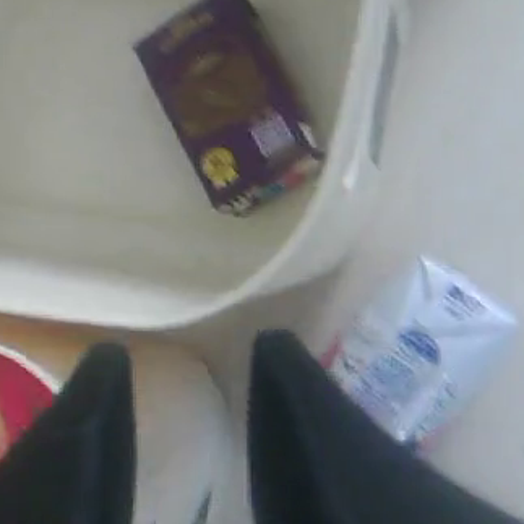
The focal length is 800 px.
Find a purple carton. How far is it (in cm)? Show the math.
Location: (226, 99)
Edge pixels: (184, 10), (278, 195)
Size in pixels = √((278 - 184)² + (195 - 10)²) = 208 px
True size ≈ 8.7 cm
Depth = focal length · true size / size in pixels = 800 · 8.7 / 208 = 33.5 cm
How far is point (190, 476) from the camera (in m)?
0.308
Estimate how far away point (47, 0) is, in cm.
40.4
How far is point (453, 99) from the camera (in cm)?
34.1
